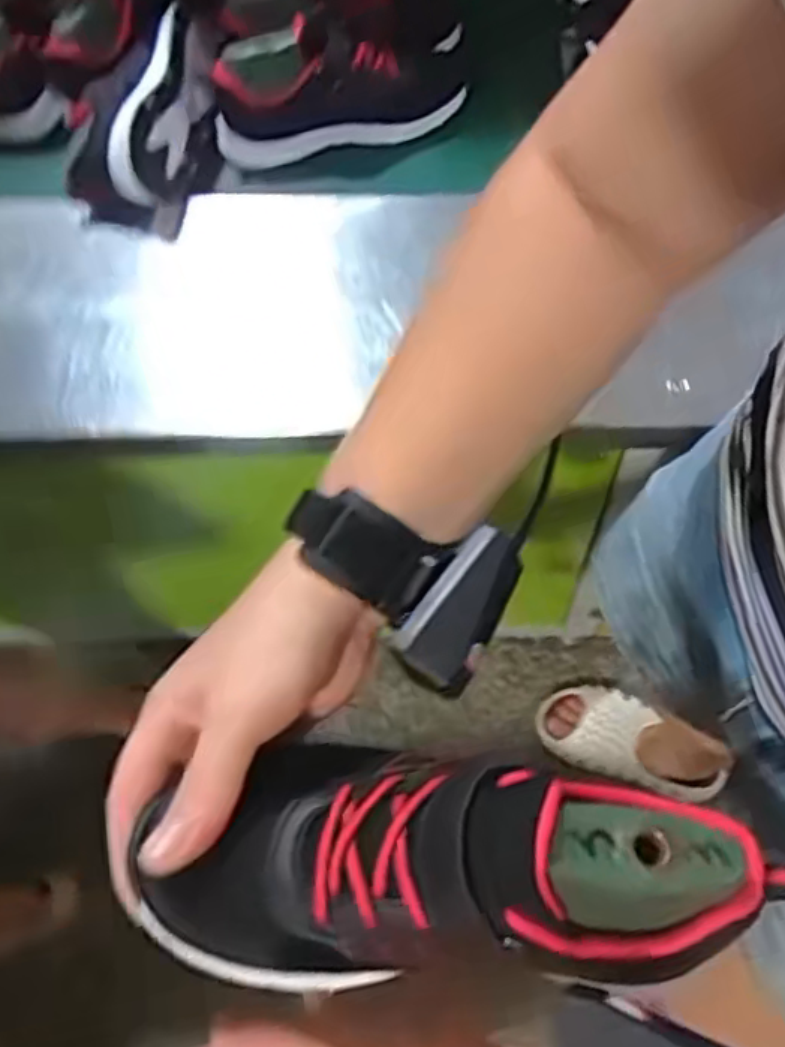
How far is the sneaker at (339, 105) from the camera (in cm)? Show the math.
Edge pixels: (214, 110), (465, 60)
Actual size parallel to the image plane ≈ 24.4 cm
Size in the image = √((465 − 214)² + (110 − 60)²) = 256 px
Focal length ≈ 840 px
Distance = focal length × actual size / size in the image = 840 × 24.4 / 256 = 80.1 cm
